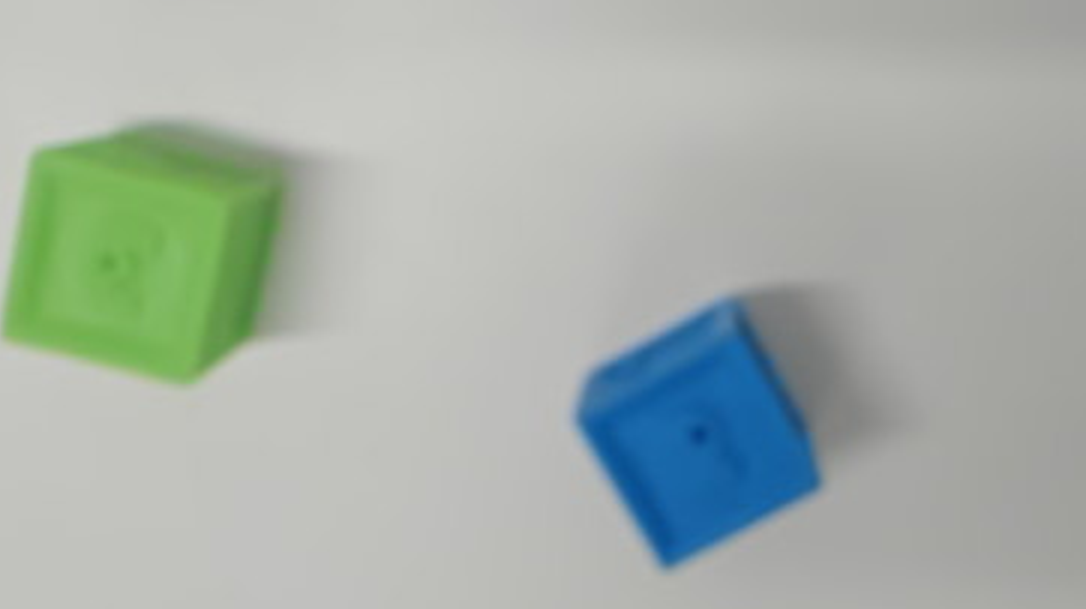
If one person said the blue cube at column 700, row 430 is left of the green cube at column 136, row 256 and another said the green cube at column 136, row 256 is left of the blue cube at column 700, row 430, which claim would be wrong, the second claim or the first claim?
The first claim.

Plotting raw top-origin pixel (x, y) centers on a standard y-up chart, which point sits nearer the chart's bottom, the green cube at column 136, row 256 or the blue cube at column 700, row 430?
The green cube.

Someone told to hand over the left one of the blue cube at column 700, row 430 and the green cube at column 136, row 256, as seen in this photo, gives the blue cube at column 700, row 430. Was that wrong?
Yes.

